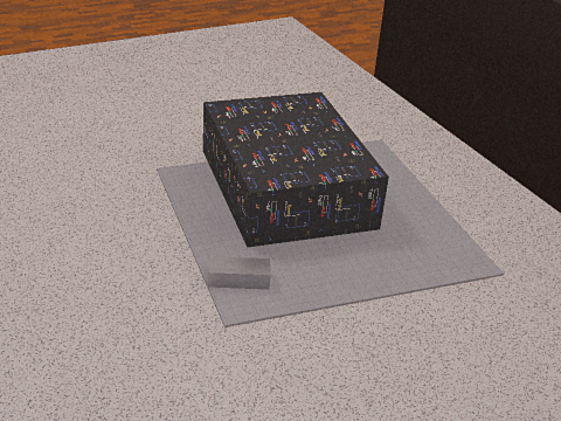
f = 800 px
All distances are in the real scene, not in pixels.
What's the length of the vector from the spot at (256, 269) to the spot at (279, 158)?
150 millimeters
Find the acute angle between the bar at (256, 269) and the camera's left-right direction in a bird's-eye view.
1°
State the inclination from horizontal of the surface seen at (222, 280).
90°
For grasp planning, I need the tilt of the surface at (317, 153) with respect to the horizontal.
0°
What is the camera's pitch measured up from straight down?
56°
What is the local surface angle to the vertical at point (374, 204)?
0°
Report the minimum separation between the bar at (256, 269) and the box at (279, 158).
43 millimeters
